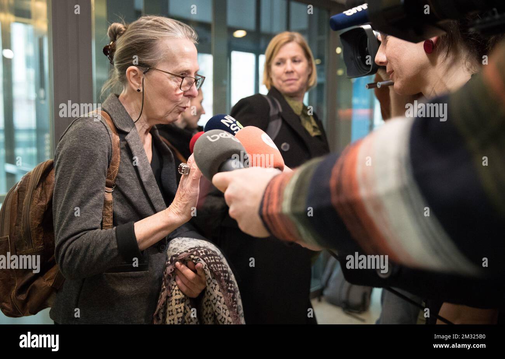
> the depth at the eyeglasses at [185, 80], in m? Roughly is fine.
1.25 metres
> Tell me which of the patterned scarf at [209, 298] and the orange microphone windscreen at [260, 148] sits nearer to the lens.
the orange microphone windscreen
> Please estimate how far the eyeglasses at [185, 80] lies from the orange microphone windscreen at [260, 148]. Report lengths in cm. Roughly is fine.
29 centimetres
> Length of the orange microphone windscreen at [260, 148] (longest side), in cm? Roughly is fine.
10 centimetres
